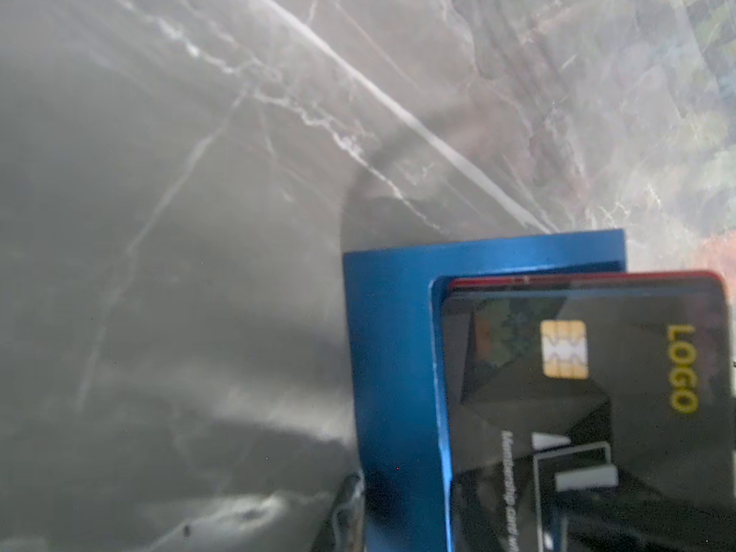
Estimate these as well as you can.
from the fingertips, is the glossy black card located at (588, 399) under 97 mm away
yes

